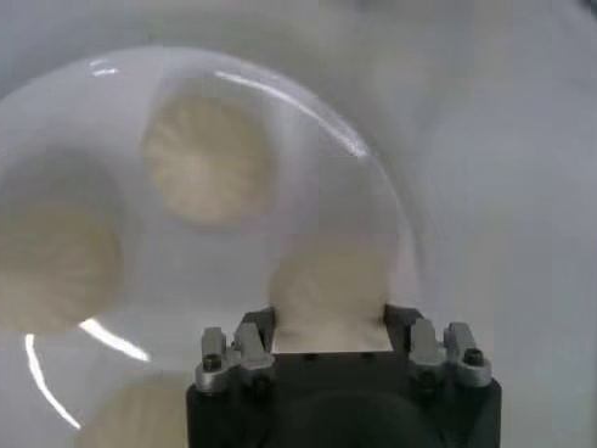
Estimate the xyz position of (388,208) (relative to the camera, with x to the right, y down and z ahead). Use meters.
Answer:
(0.063, -0.011, 0.278)

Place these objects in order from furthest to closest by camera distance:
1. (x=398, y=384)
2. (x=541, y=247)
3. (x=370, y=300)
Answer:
(x=541, y=247)
(x=370, y=300)
(x=398, y=384)

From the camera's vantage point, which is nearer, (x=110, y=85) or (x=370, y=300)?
(x=370, y=300)

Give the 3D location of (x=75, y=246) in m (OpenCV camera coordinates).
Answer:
(-0.137, 0.014, 0.254)

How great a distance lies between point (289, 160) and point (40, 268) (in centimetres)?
16.7

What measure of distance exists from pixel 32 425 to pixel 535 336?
36.6cm

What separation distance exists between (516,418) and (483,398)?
22.1cm

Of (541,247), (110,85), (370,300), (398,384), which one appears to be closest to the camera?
(398,384)

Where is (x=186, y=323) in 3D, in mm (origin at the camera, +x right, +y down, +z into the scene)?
(-76, 68, 276)

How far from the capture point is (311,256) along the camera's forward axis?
238 mm

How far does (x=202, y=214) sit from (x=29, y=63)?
150 mm

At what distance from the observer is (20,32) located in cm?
27.6

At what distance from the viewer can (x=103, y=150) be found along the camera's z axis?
0.27 meters

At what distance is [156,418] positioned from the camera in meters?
0.26

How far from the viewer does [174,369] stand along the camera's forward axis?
0.27 meters

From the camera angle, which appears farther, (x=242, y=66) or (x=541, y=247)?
(x=541, y=247)

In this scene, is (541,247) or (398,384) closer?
(398,384)

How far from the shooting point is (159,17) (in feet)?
0.95

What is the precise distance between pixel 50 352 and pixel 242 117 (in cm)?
19.7

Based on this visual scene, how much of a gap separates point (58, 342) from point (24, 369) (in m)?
0.02

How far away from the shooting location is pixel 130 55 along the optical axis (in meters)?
0.26

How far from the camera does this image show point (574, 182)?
325mm

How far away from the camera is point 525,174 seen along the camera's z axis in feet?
1.05
